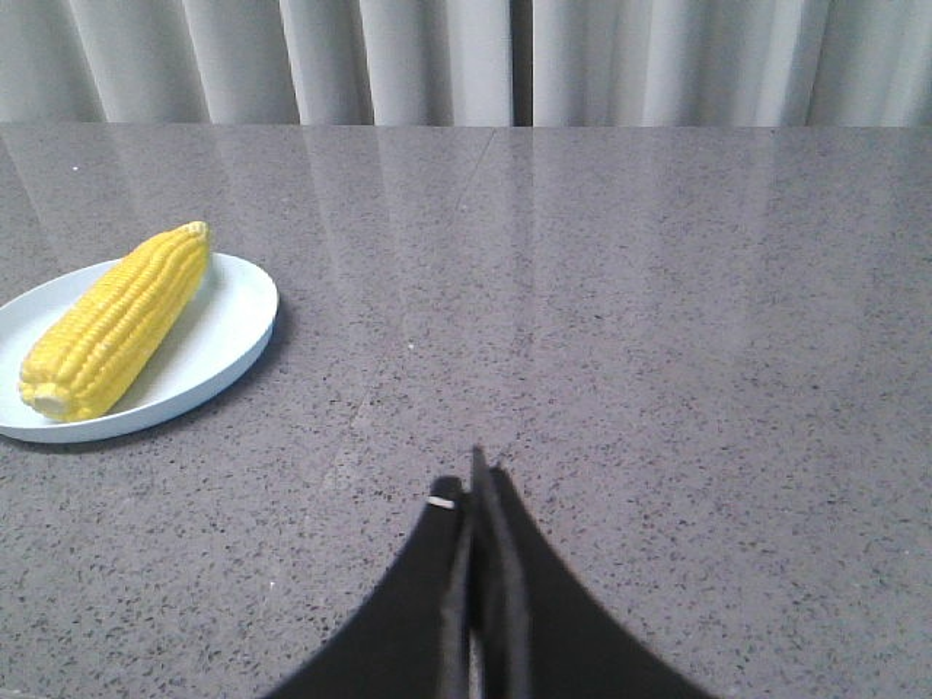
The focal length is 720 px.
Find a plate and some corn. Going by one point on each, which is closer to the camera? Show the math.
Plate: pixel (222, 334), depth ≈ 44.7 cm
Corn: pixel (89, 357), depth ≈ 36.8 cm
Comparison: 36.8 < 44.7
Answer: corn
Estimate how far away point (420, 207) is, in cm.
59.9
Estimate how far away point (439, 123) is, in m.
0.801
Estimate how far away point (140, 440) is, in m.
0.374
